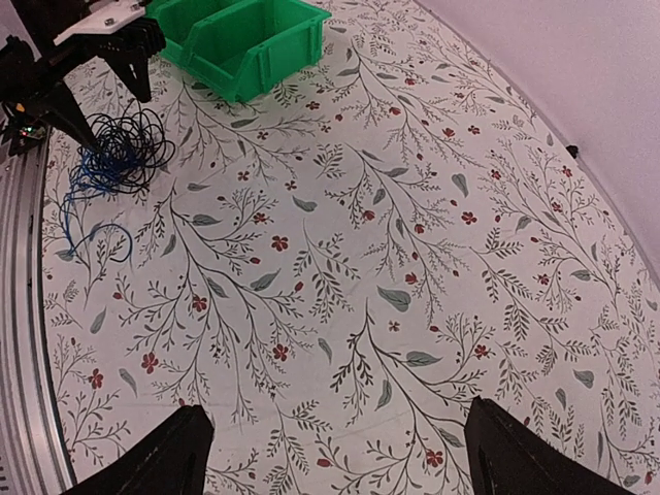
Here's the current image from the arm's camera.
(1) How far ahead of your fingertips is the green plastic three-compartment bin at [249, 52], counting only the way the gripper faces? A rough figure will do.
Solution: Around 0.36 m to go.
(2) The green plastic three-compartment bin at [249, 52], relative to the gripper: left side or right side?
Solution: Left, as far as I can tell.
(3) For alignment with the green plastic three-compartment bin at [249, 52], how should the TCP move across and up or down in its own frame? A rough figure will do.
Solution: It's 0.10 m left and 0.14 m up in the gripper's frame.
